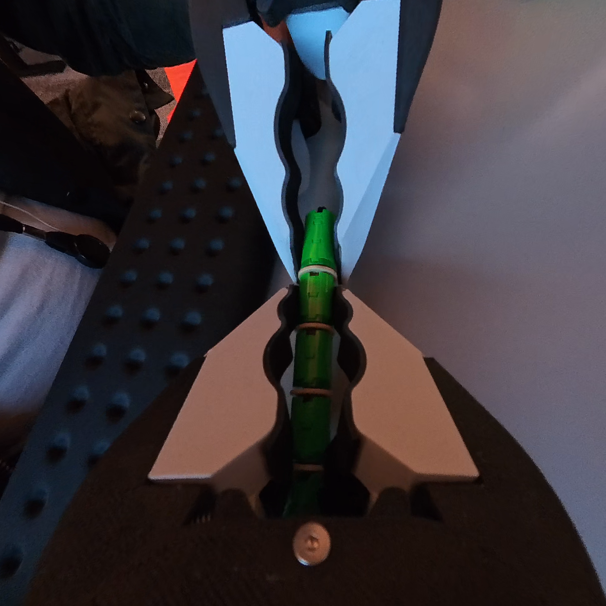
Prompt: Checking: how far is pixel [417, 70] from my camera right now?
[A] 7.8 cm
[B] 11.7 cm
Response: [B]

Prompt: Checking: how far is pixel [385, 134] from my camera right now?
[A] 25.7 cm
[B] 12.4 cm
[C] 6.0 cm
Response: [B]

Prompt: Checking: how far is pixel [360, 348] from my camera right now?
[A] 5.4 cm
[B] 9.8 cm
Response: [B]

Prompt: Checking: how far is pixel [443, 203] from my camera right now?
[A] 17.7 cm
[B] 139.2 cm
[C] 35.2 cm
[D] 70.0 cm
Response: [A]

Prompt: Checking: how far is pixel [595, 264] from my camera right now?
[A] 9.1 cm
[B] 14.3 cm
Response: [B]

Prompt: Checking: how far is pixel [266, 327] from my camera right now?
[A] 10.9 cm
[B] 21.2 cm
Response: [A]

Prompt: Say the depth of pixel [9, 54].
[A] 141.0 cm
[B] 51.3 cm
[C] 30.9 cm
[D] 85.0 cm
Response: [A]

